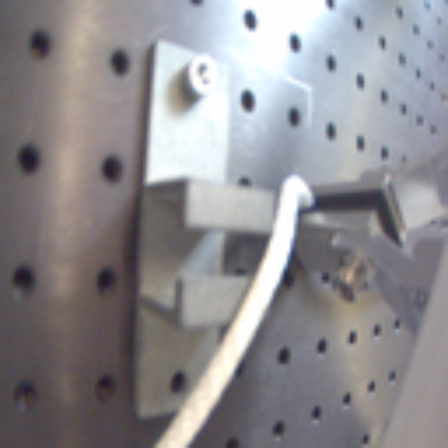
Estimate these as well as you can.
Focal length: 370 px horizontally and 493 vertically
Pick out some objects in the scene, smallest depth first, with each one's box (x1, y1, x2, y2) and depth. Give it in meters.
silver screw: [186, 56, 217, 98]; 0.115 m
gray metal bracket: [133, 42, 231, 420]; 0.115 m

